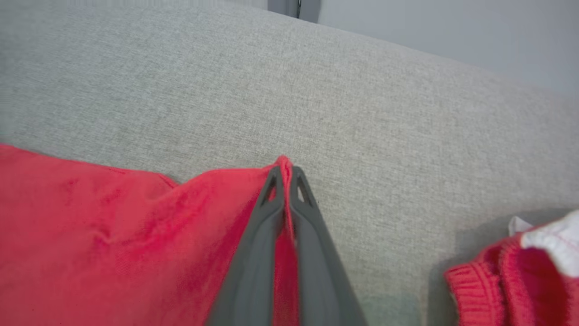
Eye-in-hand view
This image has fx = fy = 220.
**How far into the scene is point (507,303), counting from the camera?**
9.6 cm

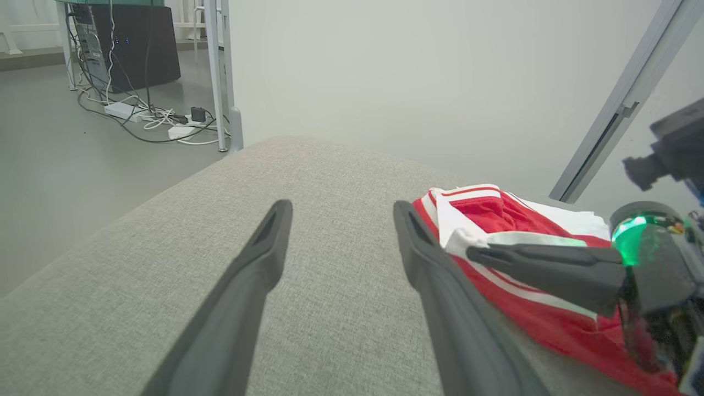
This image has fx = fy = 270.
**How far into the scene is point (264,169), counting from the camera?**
37.5 cm

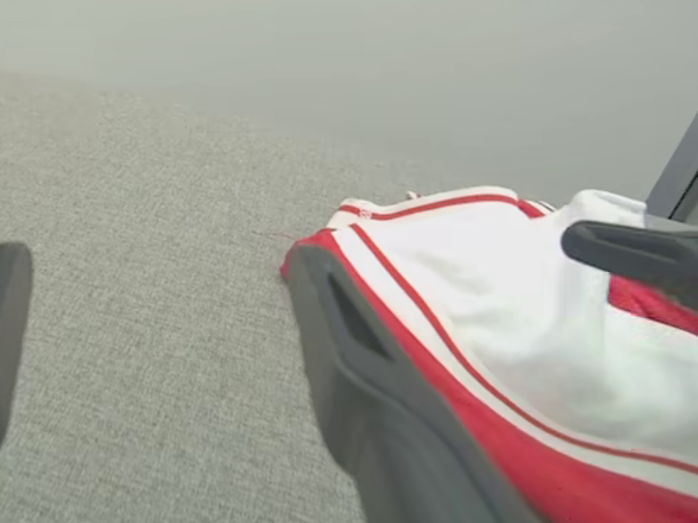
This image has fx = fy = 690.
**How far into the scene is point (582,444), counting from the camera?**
25.0 cm

